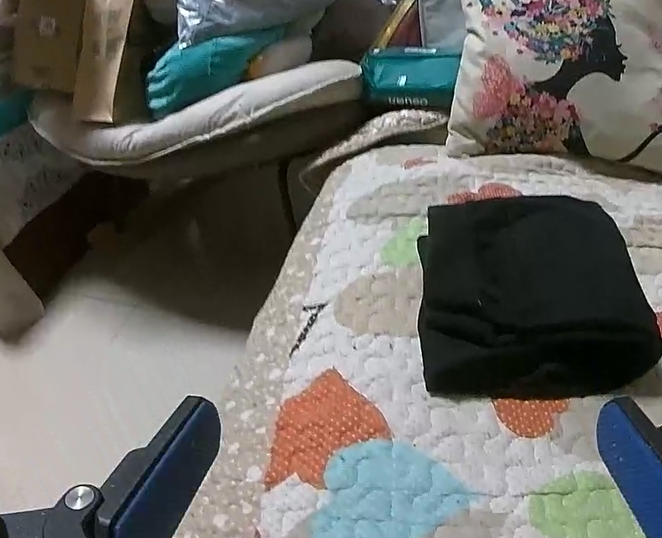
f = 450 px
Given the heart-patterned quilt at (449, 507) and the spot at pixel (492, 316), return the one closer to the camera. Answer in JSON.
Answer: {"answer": "heart-patterned quilt at (449, 507)"}
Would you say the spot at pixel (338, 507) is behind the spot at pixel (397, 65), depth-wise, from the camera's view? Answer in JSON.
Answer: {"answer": false}
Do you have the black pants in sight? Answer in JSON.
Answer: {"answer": true}
